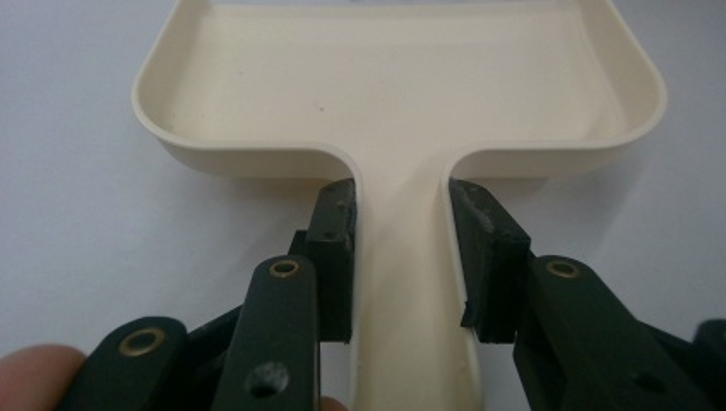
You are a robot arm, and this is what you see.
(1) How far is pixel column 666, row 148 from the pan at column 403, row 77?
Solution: They're about 11.0 cm apart.
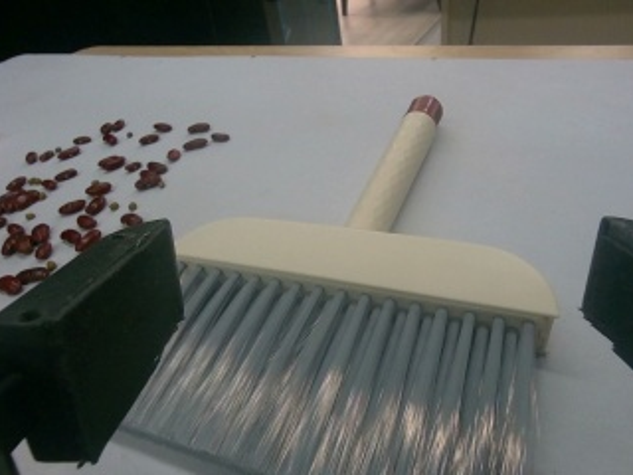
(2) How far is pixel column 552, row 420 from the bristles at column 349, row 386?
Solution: They're about 6.6 cm apart.
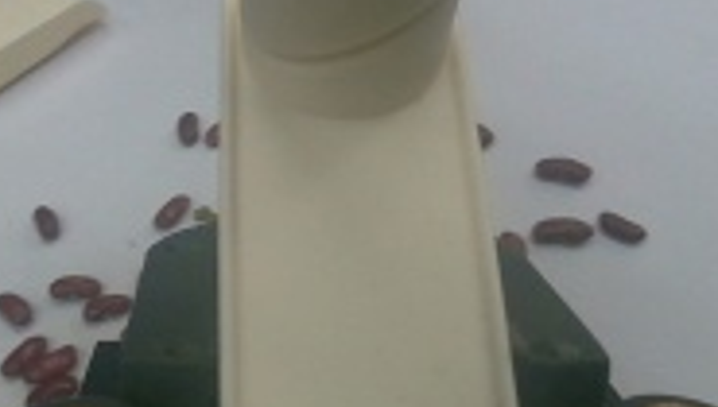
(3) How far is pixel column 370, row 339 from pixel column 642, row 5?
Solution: They're about 31.8 cm apart.
